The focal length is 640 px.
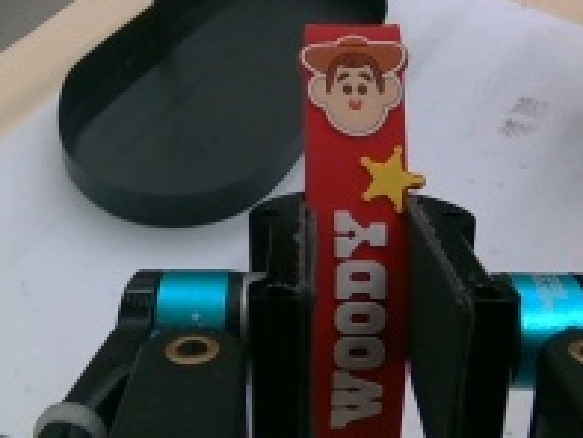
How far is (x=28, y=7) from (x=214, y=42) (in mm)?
1309

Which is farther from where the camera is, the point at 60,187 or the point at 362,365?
the point at 60,187

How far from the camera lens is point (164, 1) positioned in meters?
0.463

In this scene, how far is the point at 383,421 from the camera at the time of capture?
4.07 inches

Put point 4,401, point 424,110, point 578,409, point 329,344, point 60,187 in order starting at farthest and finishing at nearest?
point 424,110 > point 60,187 > point 4,401 > point 329,344 > point 578,409

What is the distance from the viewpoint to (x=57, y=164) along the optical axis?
408 mm

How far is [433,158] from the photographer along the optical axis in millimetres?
433

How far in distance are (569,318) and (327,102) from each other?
1.83 inches

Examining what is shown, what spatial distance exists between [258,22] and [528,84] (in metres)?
0.216

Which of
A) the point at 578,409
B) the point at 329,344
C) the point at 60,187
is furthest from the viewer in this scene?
the point at 60,187

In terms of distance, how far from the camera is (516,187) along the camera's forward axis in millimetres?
419

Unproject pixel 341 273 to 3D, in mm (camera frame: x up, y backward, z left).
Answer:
(-8, -98, -8)

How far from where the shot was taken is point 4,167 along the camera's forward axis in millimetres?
404

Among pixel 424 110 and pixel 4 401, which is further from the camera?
pixel 424 110

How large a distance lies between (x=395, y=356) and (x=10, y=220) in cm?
33.2

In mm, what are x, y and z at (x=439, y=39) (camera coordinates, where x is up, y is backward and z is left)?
(145, -518, -119)

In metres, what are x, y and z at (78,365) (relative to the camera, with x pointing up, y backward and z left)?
(-0.074, -0.323, 0.107)

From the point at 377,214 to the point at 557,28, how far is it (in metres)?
0.516

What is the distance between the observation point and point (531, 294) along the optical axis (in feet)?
0.263

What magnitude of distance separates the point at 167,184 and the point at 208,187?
0.026m

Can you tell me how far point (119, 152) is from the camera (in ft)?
1.359

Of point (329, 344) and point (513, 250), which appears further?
point (513, 250)

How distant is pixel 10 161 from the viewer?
0.406 metres
